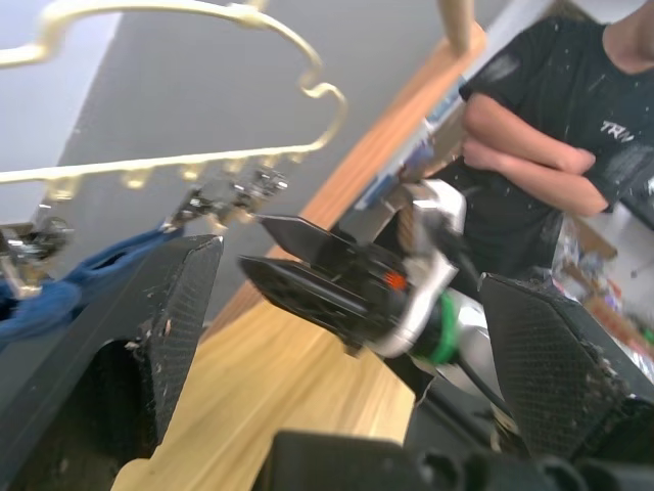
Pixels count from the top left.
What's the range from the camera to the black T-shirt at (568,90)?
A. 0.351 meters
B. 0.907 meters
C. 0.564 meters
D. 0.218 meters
B
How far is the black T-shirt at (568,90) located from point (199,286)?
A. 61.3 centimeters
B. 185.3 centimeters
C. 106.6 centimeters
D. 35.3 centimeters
C
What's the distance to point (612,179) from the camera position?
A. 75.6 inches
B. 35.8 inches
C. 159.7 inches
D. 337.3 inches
B
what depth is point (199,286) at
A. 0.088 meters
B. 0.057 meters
A
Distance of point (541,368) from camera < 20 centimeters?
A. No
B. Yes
B
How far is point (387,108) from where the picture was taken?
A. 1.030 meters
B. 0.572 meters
B
